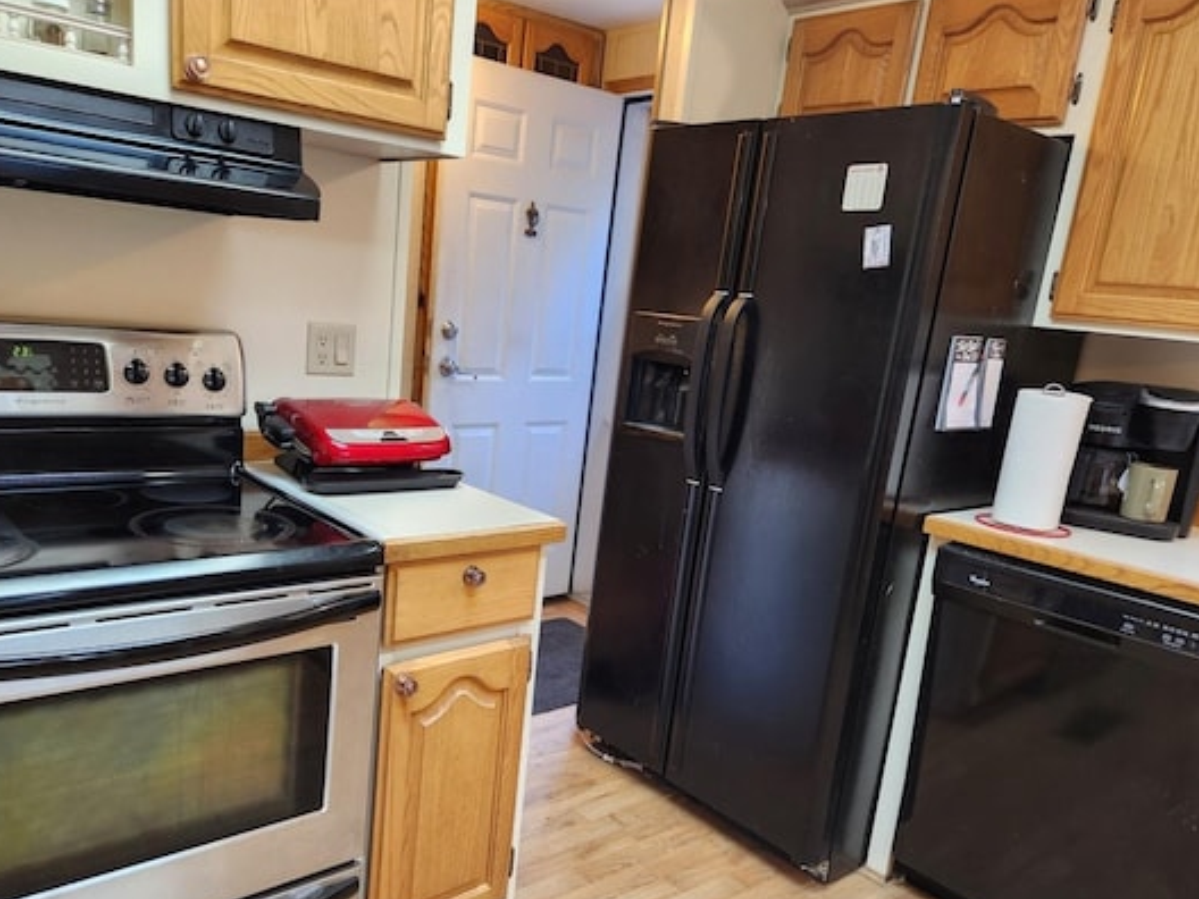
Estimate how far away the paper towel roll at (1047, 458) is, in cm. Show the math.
Edges: (1057, 384), (1020, 530)
Actual size ≈ 31.8 cm
Apparent size = sqrt((1057 - 1020)^2 + (530 - 384)^2) = 151 px
Focal length ≈ 970 px
Distance = focal length * actual size / apparent size = 970 * 31.8 / 151 = 204.3 cm
